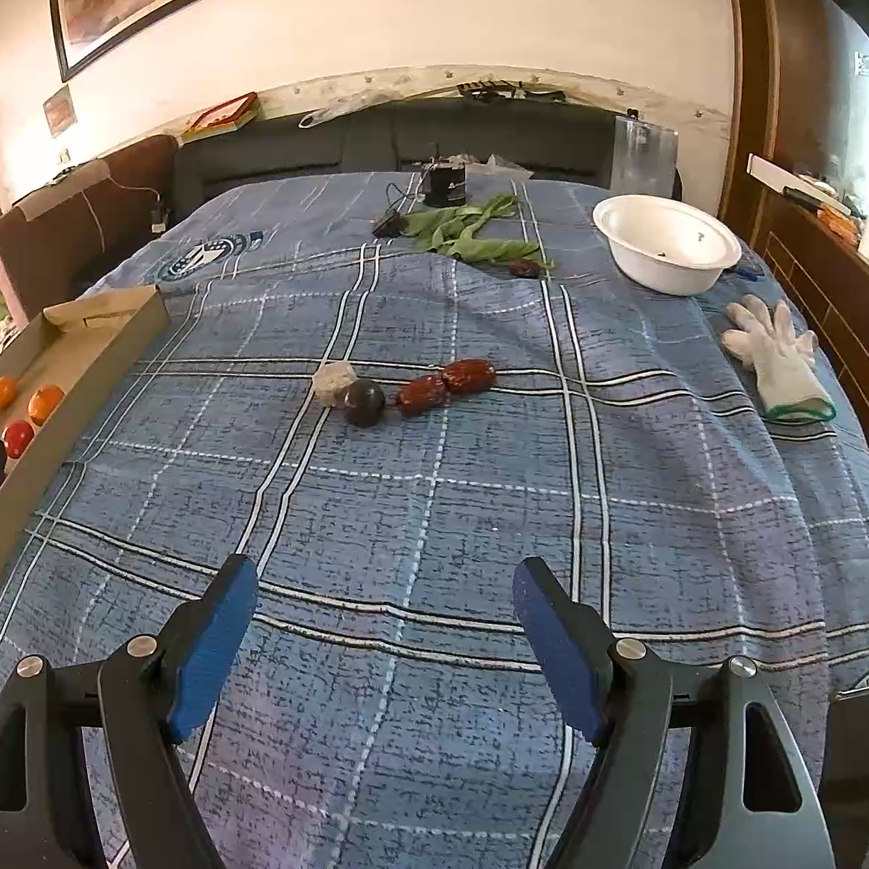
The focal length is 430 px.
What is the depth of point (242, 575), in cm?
9.7
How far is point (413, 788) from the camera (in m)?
0.111
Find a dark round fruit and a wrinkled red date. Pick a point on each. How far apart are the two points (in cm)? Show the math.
Dark round fruit: at (364, 399), depth ≈ 22.5 cm
Wrinkled red date: at (472, 375), depth ≈ 23.4 cm
Difference across the image ≈ 6.2 cm
Depth difference = 23.4 - 22.5 = 0.9 cm
Total distance = √(difference across the image² + depth difference²) = √(6.2² + 0.9²) = 6.3 cm
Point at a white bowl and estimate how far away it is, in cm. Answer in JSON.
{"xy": [671, 247], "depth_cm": 32.0}
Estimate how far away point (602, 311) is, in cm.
25.9
